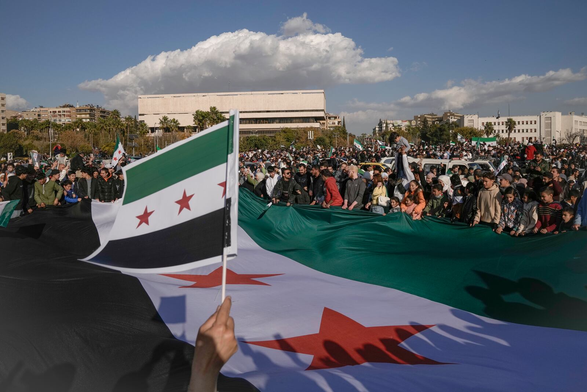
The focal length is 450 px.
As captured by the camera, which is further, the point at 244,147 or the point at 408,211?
the point at 244,147

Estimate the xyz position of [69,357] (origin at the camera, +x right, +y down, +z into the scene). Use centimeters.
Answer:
(-161, 116, 326)

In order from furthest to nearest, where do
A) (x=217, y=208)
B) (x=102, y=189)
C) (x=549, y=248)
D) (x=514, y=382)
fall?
(x=102, y=189), (x=549, y=248), (x=514, y=382), (x=217, y=208)

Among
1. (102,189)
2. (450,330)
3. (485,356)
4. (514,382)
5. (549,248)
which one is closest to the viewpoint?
(514,382)

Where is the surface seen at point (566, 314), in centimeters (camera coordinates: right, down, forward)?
(277, 120, 460)

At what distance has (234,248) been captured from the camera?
2.39m

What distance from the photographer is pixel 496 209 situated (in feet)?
21.6

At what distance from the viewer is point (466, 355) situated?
12.8 feet

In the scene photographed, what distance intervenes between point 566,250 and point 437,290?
4.97 feet

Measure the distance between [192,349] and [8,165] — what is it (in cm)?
1449

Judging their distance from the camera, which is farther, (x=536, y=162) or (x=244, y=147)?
(x=244, y=147)

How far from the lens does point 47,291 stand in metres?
4.11

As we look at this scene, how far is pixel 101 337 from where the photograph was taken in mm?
3539

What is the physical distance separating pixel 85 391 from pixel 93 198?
8810mm

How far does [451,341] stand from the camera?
14.0 feet

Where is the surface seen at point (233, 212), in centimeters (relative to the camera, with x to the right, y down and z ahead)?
(-33, 9, 246)

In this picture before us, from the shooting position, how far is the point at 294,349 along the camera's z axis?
4.11 m

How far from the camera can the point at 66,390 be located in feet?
10.0

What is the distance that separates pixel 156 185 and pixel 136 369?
143 cm

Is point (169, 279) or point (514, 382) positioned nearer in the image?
point (514, 382)

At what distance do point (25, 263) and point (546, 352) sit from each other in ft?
17.3

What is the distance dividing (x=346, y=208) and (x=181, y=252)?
6388mm

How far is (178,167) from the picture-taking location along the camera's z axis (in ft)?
9.18
